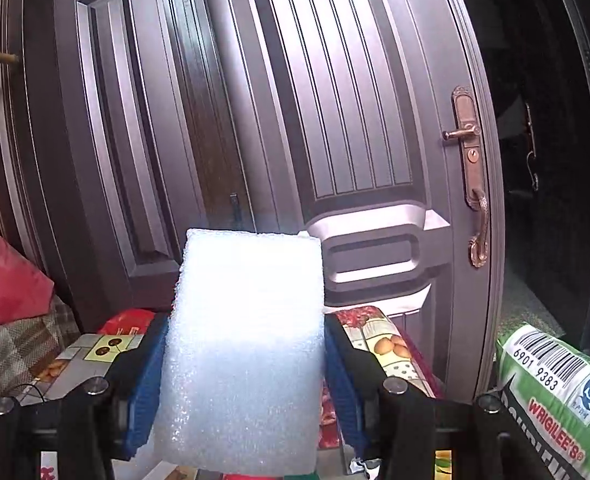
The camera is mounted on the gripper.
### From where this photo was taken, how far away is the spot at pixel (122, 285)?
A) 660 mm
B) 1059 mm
B) 1059 mm

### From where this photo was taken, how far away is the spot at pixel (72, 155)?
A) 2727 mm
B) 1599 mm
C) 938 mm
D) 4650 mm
C) 938 mm

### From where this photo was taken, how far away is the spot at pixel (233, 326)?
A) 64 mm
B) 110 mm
B) 110 mm

